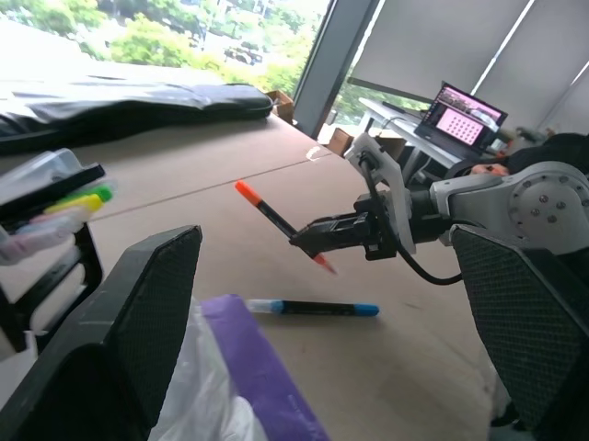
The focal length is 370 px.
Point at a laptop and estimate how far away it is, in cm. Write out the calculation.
Position in the image: (461, 124)
Endpoints: (430, 108), (492, 140)
Size in pixels = sqrt((492 - 430)**2 + (140 - 108)**2) = 70 px
True size ~ 30.6 cm
Depth = focal length * true size / size in pixels = 370 * 30.6 / 70 = 161.7 cm
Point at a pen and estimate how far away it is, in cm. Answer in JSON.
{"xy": [269, 210], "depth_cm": 37.0}
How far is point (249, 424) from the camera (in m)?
0.205
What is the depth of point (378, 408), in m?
0.273
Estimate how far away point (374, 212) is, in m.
0.305
